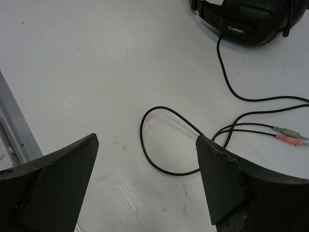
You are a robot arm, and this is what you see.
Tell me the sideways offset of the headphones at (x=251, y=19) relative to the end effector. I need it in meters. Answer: right by 0.135 meters
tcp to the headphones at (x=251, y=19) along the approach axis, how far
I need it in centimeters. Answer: 18.1 centimeters
